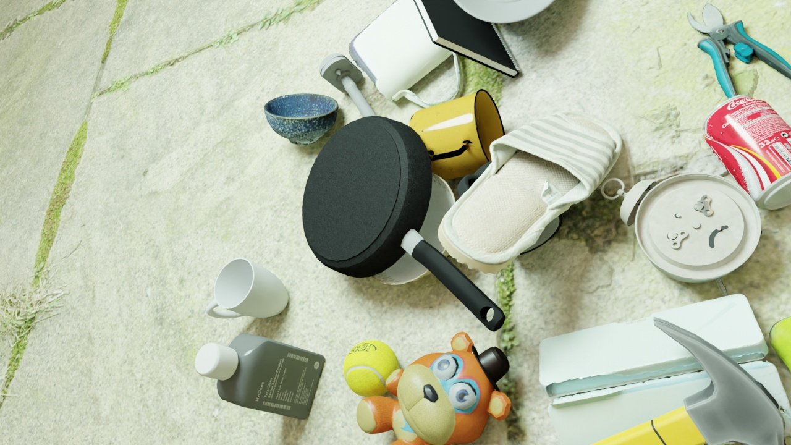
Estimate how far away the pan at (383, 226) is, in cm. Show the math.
Edge pixels: (389, 118), (488, 328)
Physical size ≈ 26.7 cm
Size in the image = √((488 - 389)² + (328 - 118)²) = 232 px
Focal length ≈ 570 px
Distance from the camera = focal length · physical size / size in the image = 570 · 26.7 / 232 = 65.6 cm
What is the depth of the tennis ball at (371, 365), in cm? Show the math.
Edge pixels: (370, 340), (370, 396)
Physical size ≈ 6.6 cm
Size in the image = 396 - 340 = 56 px
Distance from the camera = focal length · physical size / size in the image = 570 · 6.6 / 56 = 67.2 cm
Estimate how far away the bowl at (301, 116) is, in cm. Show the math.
Edge pixels: (265, 114), (337, 114)
Physical size ≈ 11.4 cm
Size in the image = 337 - 265 = 72 px
Distance from the camera = focal length · physical size / size in the image = 570 · 11.4 / 72 = 90.2 cm
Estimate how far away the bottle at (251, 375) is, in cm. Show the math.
Edge pixels: (196, 356), (316, 392)
Physical size ≈ 15.0 cm
Size in the image = √((316 - 196)² + (392 - 356)²) = 125 px
Distance from the camera = focal length · physical size / size in the image = 570 · 15.0 / 125 = 68.4 cm
